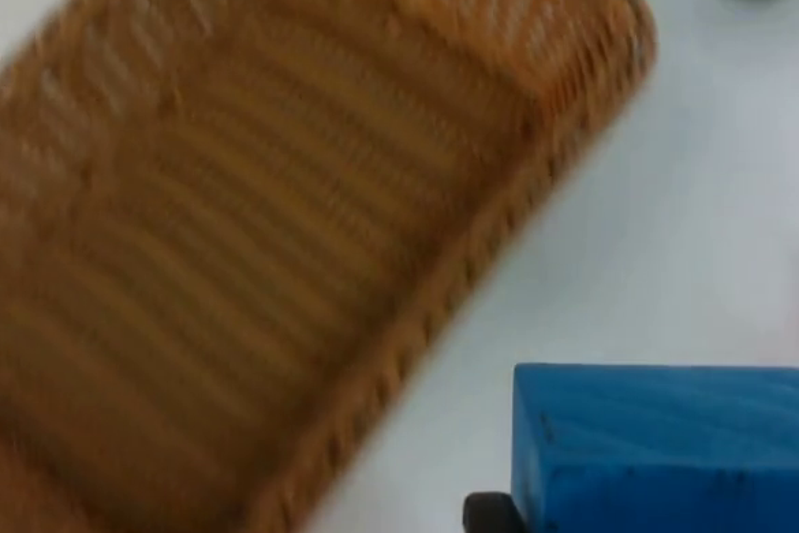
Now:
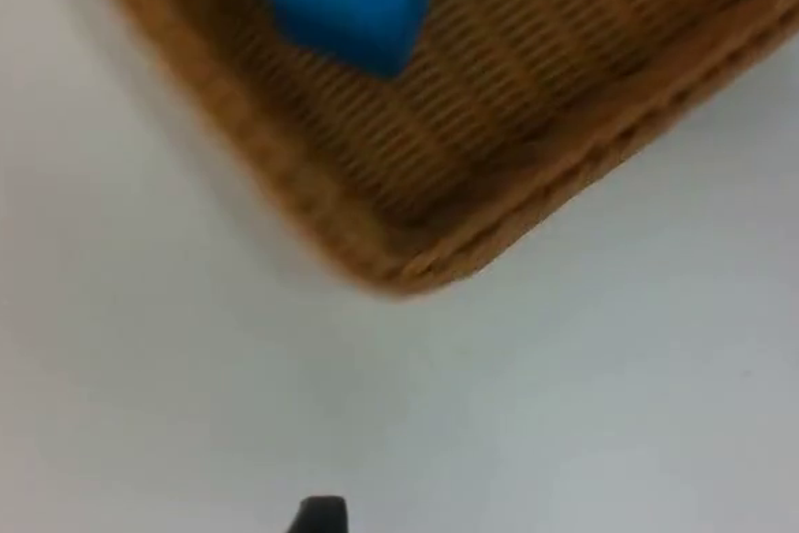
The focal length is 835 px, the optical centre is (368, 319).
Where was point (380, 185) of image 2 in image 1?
[146, 521]
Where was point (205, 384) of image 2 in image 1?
out of view
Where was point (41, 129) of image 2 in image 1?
out of view
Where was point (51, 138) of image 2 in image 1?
out of view
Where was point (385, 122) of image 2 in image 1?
[136, 453]
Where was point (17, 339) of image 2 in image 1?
out of view
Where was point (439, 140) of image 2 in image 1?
[197, 453]
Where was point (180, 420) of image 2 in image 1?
out of view
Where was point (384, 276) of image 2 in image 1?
out of view
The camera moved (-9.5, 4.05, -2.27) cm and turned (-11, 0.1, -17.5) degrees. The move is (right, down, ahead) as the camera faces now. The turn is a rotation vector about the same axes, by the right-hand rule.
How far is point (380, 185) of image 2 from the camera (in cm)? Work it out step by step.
Match in image 1: (146, 521)
Lens distortion: small
Corrected for the turn = (146, 521) rotated by (11, -0.1, 17.5) degrees = (123, 285)
Disparity in x = 123 - 380 = -257 px
Pixels from centre = 123 - 368 = -245 px
Depth = (focal length * move right - pixels from centre * move ahead) / disparity = (835 * (-9.5) - (-245) * (-2.27)) / (-257) = (-7932.5 - 556.15) / (-257) = -8488.65 / (-257) = 33.0 cm
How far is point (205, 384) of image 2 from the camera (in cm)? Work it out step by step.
Match in image 1: out of view, so can't triangulate
Depth by eye: about 33.5 cm
